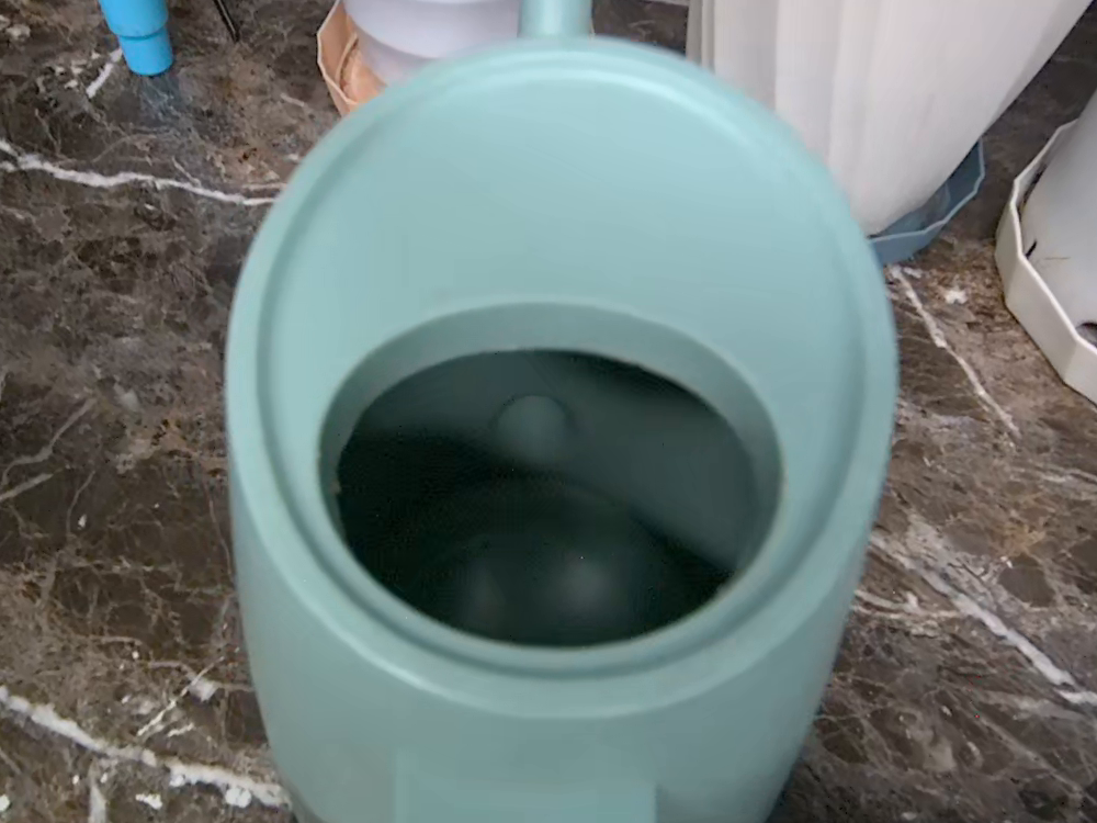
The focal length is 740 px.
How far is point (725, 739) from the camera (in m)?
0.079
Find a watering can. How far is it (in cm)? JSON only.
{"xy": [561, 327], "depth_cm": 9.4}
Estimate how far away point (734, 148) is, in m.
0.093
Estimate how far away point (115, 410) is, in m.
0.296
